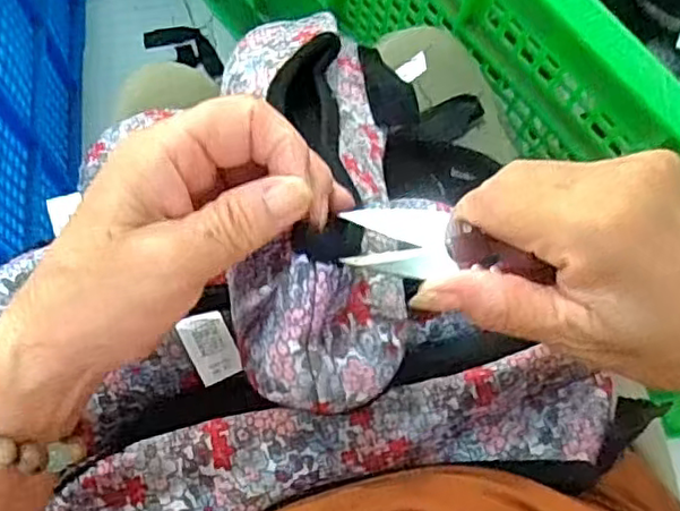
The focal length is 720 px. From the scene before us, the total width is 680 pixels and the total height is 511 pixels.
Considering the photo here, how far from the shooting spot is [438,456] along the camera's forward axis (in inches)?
12.69

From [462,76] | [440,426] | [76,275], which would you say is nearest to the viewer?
[76,275]

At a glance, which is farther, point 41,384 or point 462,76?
point 462,76

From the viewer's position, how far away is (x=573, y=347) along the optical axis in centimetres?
24.2

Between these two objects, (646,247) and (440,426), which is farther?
(440,426)

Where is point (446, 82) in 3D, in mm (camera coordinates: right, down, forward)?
(70, -114, 481)

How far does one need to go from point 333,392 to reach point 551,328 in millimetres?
81

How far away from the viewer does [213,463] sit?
0.978ft

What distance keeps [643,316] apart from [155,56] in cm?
90.1

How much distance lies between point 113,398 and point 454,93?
11.54 inches

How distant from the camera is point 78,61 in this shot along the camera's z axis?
99.4cm

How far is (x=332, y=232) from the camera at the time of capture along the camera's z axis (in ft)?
0.820

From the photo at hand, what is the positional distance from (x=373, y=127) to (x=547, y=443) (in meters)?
0.175

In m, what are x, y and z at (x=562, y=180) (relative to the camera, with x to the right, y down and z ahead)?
(0.075, -0.025, 0.247)

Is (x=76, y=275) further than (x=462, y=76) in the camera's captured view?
No

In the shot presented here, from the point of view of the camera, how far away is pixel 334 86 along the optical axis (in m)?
0.378

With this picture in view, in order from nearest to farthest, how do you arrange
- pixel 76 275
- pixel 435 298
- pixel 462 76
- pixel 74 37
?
pixel 76 275, pixel 435 298, pixel 462 76, pixel 74 37

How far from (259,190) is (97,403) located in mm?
144

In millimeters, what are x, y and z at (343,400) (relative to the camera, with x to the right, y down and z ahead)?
(1, 54, 268)

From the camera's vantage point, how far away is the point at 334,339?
0.875ft

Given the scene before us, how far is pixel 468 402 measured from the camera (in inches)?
12.16

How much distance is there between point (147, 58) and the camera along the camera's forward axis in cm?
100.4

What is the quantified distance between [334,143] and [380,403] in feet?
0.380
